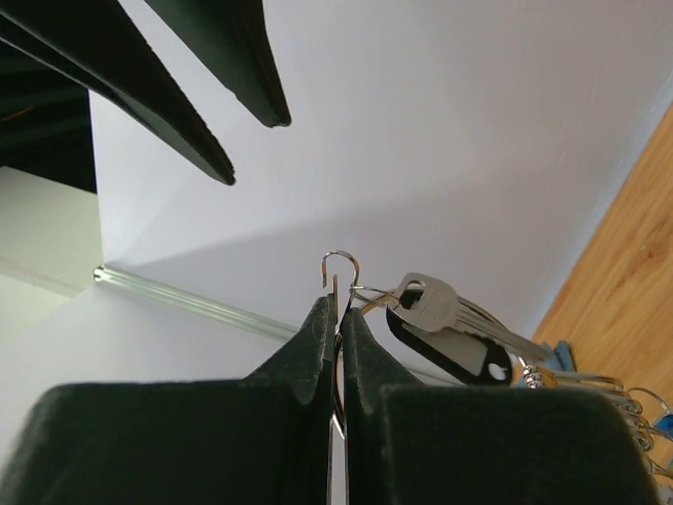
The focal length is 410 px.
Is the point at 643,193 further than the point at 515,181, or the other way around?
the point at 515,181

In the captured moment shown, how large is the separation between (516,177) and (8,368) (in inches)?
37.66

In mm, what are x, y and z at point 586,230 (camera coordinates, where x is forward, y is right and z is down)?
(669, 400, -42)

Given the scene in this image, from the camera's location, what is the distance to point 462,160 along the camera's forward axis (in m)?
0.674

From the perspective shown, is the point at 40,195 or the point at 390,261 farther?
the point at 40,195

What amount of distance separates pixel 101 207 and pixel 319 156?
516 millimetres

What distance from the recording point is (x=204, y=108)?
0.729 meters

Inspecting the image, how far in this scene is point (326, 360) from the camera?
0.089 m

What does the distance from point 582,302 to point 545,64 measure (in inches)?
13.96

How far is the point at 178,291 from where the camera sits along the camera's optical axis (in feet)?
3.130

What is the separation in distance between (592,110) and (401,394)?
0.705 meters

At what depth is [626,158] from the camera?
605 millimetres

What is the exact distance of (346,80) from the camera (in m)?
0.656

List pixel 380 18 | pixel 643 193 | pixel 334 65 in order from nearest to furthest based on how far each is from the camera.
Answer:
1. pixel 643 193
2. pixel 380 18
3. pixel 334 65

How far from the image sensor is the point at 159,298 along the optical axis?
0.942 meters

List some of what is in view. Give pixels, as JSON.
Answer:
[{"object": "keyring", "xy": [341, 264]}]

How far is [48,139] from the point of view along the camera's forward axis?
7.303ft

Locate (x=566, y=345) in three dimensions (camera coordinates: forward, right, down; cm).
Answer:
(60.7, 33.3, 13.3)
